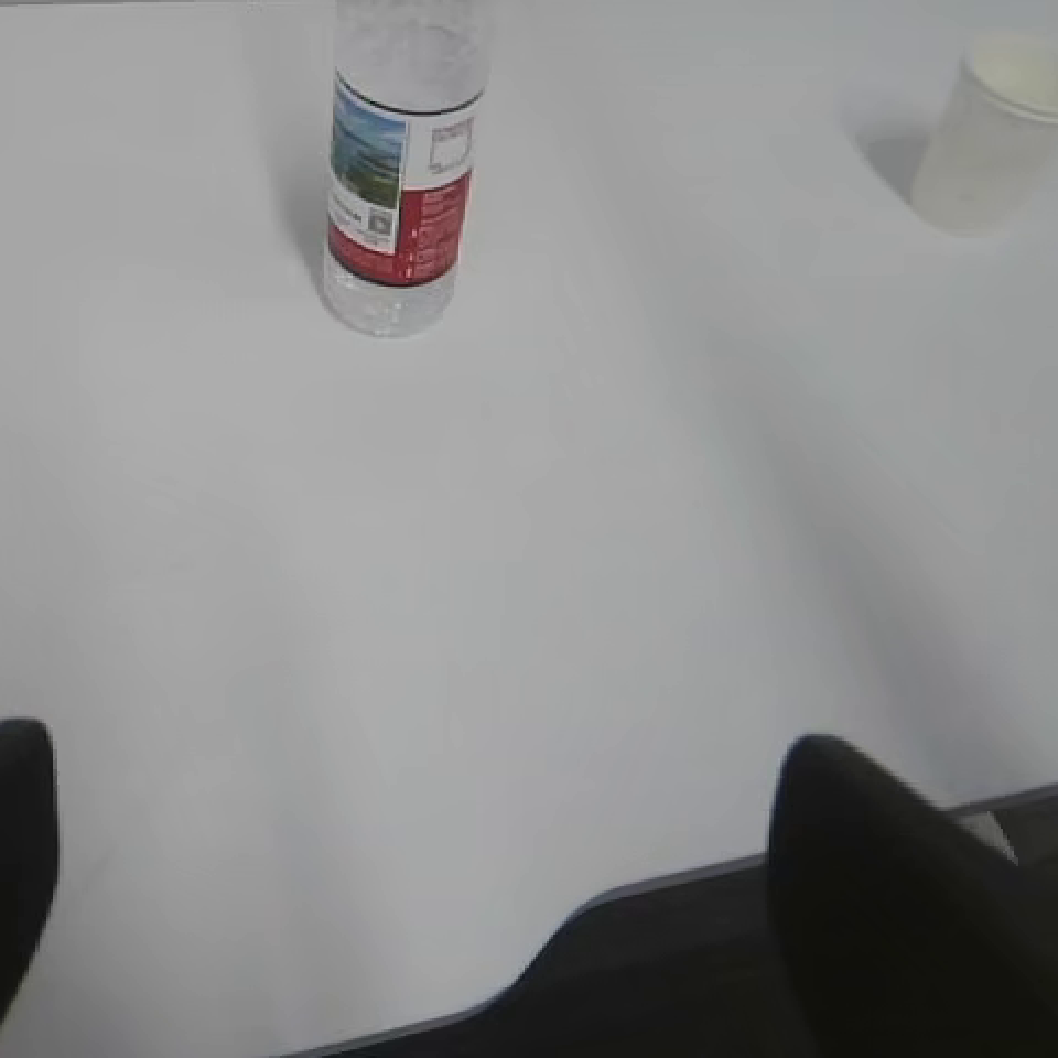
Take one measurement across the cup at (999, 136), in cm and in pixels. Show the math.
Actual size ≈ 5.8 cm
Edges: (945, 109), (1048, 161)
Size in the image = √((1048 - 945)² + (161 - 109)²) = 115 px
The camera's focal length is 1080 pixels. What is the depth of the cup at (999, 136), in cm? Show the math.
Distance = focal length × actual size / size in the image = 1080 × 5.8 / 115 = 54.5 cm
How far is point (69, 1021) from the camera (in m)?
0.320
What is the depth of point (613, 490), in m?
0.460
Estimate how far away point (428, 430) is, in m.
0.472
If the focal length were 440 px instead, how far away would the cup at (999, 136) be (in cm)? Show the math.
Distance = focal length × actual size / size in the image = 440 × 5.8 / 115 = 22.2 cm
